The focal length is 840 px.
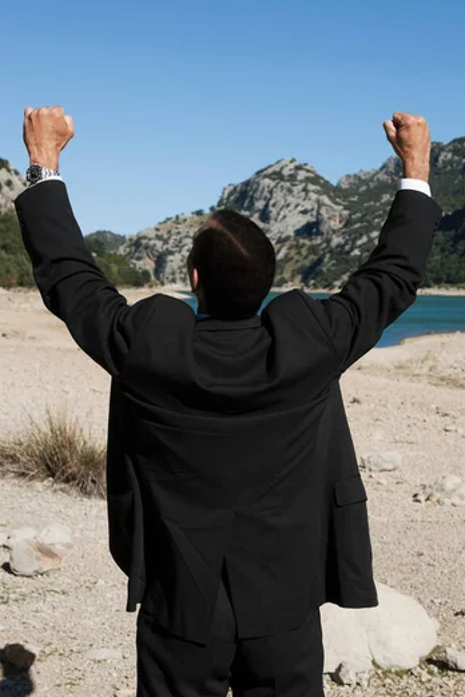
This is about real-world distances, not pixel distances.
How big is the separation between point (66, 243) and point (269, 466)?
2.39 feet

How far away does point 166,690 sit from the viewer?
2070 millimetres

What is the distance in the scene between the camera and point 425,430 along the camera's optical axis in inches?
471

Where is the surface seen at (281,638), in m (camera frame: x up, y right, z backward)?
(-0.72, 0.12, -2.07)

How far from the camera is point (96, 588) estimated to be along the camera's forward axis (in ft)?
17.2

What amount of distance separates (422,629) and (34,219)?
3393mm

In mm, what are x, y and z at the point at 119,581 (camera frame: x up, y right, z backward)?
(-1503, -728, -5401)

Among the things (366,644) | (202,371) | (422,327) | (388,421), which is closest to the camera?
(202,371)

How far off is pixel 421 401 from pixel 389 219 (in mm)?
13223

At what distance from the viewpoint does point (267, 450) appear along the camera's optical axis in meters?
2.02

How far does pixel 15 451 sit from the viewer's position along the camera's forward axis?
7.87m

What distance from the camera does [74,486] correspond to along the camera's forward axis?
7583 millimetres

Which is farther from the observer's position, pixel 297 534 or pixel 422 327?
pixel 422 327

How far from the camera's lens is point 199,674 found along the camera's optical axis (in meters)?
2.05

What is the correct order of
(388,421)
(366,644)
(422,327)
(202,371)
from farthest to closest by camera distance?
(422,327) > (388,421) > (366,644) > (202,371)

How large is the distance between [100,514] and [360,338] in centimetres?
524

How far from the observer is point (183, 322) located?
1.96 metres

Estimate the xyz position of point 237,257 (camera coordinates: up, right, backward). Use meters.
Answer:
(0.22, 0.01, -2.01)

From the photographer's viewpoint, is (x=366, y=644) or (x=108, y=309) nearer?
(x=108, y=309)

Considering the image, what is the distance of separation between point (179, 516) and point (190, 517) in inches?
1.0

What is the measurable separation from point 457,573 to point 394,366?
20542mm

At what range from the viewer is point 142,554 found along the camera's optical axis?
209 centimetres

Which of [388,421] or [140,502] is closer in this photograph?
[140,502]
